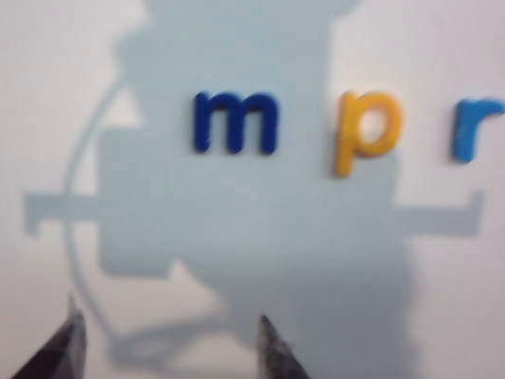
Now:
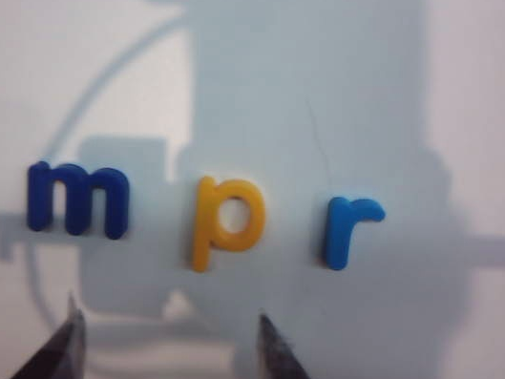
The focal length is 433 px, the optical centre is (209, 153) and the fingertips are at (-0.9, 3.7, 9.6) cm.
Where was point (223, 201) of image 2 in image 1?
[364, 110]
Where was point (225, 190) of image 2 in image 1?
[366, 101]
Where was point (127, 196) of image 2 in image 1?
[279, 114]
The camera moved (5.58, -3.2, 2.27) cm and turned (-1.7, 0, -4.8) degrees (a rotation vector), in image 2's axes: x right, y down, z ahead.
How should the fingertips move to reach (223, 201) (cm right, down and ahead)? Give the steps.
Same point in image 1: (364, 110)
Lens distortion: small
Without the rotation = (364, 110) rotated by (1.7, 0, 4.8) degrees = (368, 110)
Disparity in x = 368 - 223 = 145 px
Pixels from centre = 368 - 209 = 159 px
Depth = (focal length · move right - pixels from centre · move ahead) / disparity = (433 · 5.58 - 159 · 2.27) / 145 = (2416.14 - 360.93) / 145 = 2055.21 / 145 = 14.2 cm
Right of the camera = (x - centre x) · depth / focal length = (223 - 209) · 14.2 / 433 = 0.5 cm
Down from the camera = (y - centre y) · depth / focal length = (201 - 153) · 14.2 / 433 = 1.6 cm
From the fingertips = (right, down, depth) - fingertips = (0.5, 1.6, 14.2) - (-0.9, 3.7, 9.6) = (1.4, -2.1, 4.6) cm
Is that point where the fingertips would close? no
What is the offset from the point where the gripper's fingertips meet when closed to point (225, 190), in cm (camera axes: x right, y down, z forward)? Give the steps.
Same point in image 1: (366, 101)
Lens distortion: small
Without the rotation = (366, 101) rotated by (1.7, 0, 4.8) degrees = (371, 101)
Disparity in x = 371 - 225 = 146 px
Pixels from centre = 371 - 209 = 162 px
Depth = (focal length · move right - pixels from centre · move ahead) / disparity = (433 · 5.58 - 162 · 2.27) / 146 = (2416.14 - 367.74) / 146 = 2048.4 / 146 = 14.0 cm
Right of the camera = (x - centre x) · depth / focal length = (225 - 209) · 14.0 / 433 = 0.5 cm
Down from the camera = (y - centre y) · depth / focal length = (190 - 153) · 14.0 / 433 = 1.2 cm
From the fingertips = (right, down, depth) - fingertips = (0.5, 1.2, 14.0) - (-0.9, 3.7, 9.6) = (1.4, -2.5, 4.4) cm
Is that point where the fingertips would close? no
